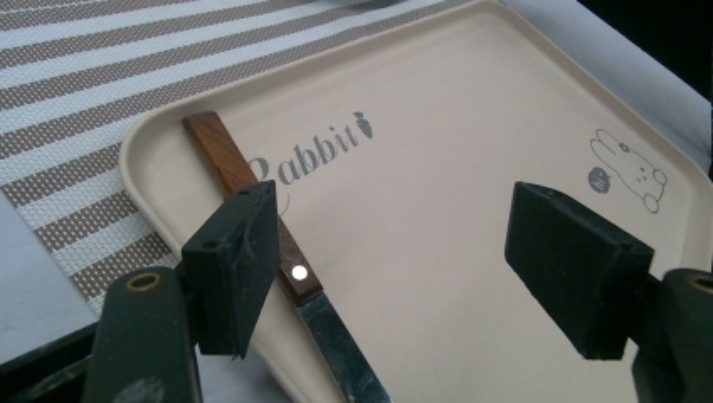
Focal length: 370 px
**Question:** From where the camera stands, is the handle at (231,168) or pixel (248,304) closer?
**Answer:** Pixel (248,304), it seems.

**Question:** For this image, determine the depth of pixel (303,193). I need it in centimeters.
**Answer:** Looks like 17.6 cm.

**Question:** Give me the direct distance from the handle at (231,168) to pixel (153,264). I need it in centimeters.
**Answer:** Looks like 4.8 cm.

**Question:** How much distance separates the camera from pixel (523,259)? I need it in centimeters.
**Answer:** The depth is 9.7 cm.

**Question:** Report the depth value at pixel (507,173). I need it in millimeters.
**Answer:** I'd say 239 mm.

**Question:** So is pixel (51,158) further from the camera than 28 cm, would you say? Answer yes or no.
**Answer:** No.

